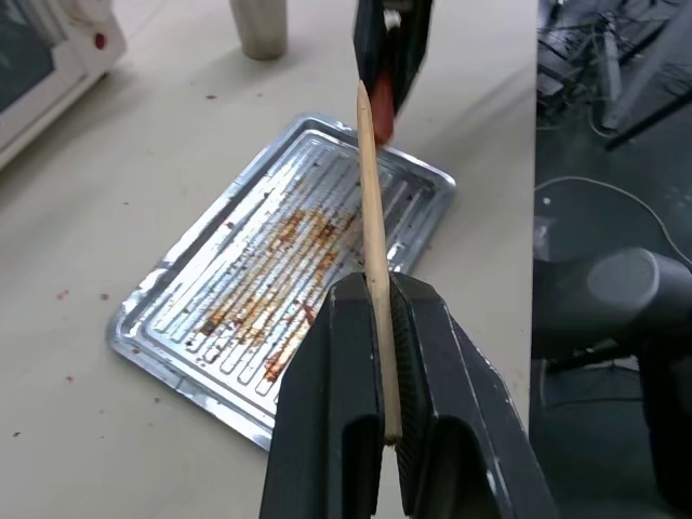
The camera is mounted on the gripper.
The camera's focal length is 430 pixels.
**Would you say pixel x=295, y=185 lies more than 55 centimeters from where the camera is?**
No

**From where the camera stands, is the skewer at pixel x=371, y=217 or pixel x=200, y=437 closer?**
The skewer at pixel x=371, y=217

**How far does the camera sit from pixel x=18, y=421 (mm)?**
240 millimeters

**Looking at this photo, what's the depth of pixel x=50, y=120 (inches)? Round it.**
13 inches

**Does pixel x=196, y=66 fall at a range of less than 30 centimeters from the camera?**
No

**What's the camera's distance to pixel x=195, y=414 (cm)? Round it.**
23 centimeters

